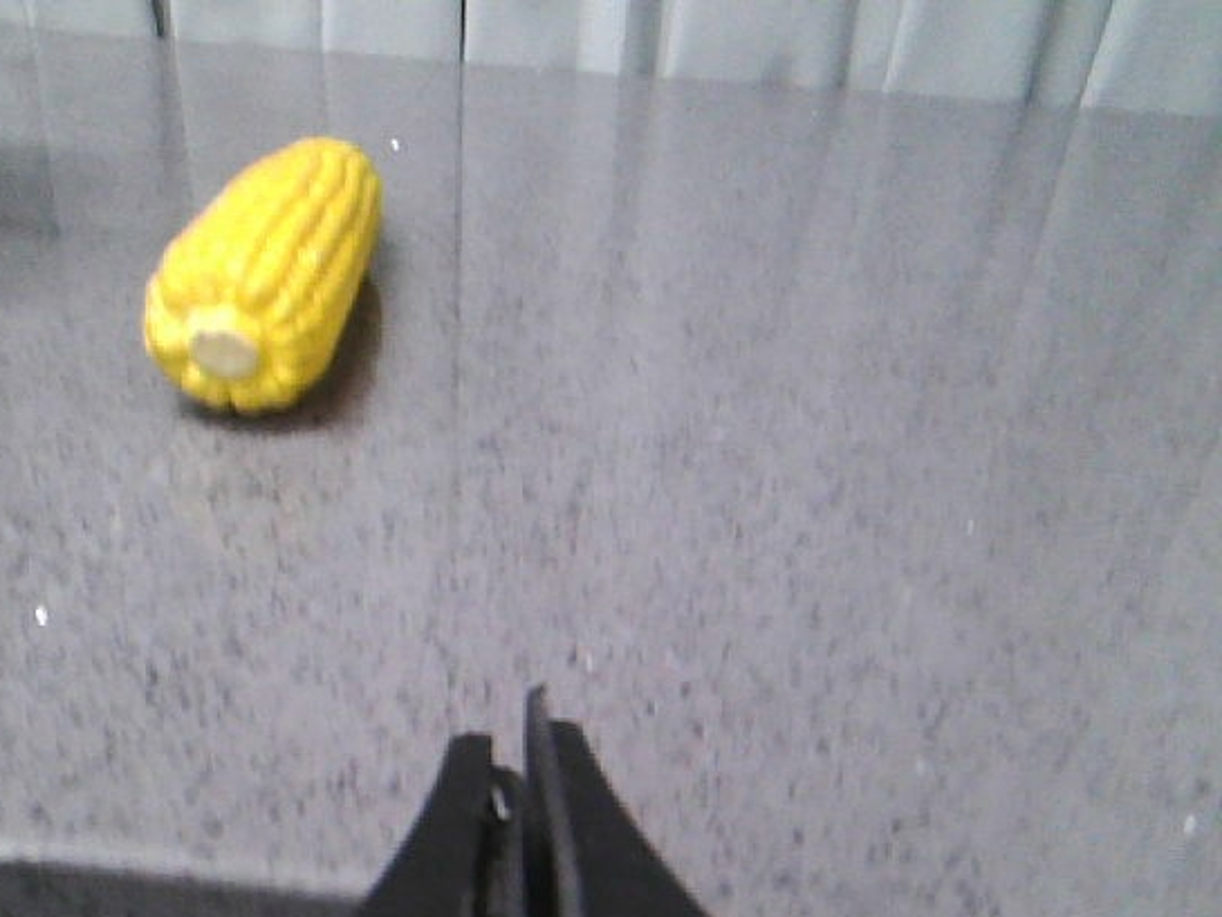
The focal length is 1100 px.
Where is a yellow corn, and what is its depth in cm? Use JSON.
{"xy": [252, 290], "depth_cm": 28.2}
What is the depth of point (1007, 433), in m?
0.322
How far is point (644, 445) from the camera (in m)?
0.306
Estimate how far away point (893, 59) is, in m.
0.690
